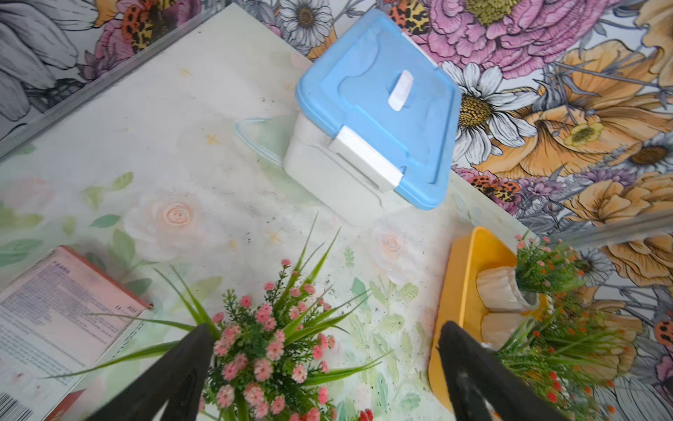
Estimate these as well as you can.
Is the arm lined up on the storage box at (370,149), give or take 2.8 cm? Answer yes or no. no
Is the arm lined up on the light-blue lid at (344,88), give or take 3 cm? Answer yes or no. no
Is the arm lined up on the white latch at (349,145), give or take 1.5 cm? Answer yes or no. no
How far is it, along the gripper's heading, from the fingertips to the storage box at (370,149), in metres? 0.221 m ahead.
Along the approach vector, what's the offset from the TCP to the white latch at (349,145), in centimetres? The white latch at (349,145) is 21.4 cm ahead.
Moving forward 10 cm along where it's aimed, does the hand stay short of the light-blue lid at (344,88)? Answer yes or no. yes
